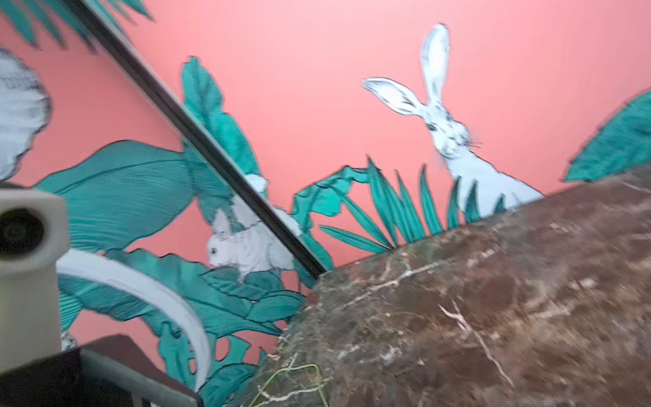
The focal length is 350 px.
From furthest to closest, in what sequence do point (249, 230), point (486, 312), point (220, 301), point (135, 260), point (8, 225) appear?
point (249, 230)
point (220, 301)
point (135, 260)
point (486, 312)
point (8, 225)

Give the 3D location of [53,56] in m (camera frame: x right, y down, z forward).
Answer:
(-0.527, -0.270, 0.778)

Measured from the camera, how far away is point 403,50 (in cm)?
51.8

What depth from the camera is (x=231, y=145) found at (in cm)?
86.4

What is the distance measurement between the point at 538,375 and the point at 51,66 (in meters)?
0.953

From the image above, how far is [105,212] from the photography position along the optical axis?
74.8 cm

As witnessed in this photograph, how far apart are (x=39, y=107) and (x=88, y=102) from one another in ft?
0.248

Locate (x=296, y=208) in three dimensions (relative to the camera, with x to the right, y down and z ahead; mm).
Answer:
(-62, 12, 868)

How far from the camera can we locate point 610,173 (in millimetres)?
439

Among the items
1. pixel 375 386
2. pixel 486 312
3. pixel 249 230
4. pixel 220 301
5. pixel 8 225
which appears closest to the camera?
pixel 8 225

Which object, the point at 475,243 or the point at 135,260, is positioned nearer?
the point at 475,243

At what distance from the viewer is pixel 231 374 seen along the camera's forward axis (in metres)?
0.781

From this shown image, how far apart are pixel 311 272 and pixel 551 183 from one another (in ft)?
2.057

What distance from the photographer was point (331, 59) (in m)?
0.595

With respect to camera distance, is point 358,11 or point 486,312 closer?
point 486,312

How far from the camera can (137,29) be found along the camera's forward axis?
2.666 feet

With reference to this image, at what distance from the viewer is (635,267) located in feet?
0.967

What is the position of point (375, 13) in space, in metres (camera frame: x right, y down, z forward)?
(0.078, -0.261, 0.512)

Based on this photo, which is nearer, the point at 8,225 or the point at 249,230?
the point at 8,225

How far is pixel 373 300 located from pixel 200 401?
0.499 metres

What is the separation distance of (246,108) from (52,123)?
352 mm

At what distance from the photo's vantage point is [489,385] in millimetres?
324

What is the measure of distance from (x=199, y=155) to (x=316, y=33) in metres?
0.442
